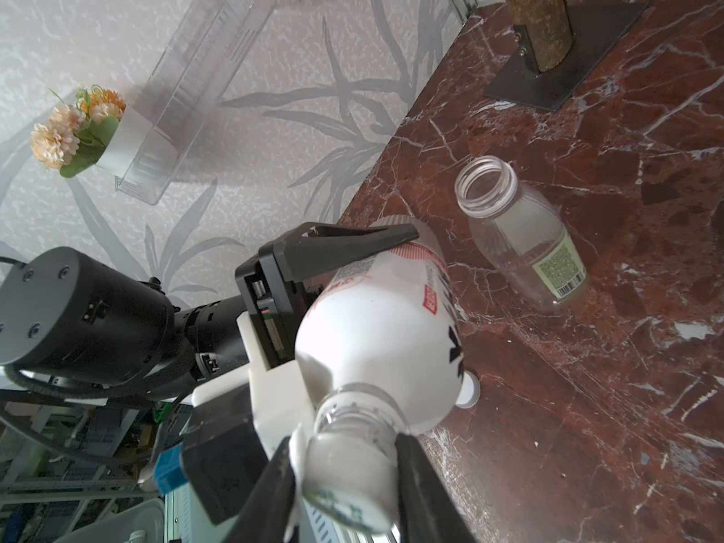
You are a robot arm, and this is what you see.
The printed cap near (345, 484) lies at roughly 74 mm from the camera.
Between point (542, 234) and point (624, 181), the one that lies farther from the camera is point (624, 181).
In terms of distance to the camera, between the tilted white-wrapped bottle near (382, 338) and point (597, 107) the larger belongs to point (597, 107).
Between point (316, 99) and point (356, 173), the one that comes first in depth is point (316, 99).
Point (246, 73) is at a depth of 551 mm.
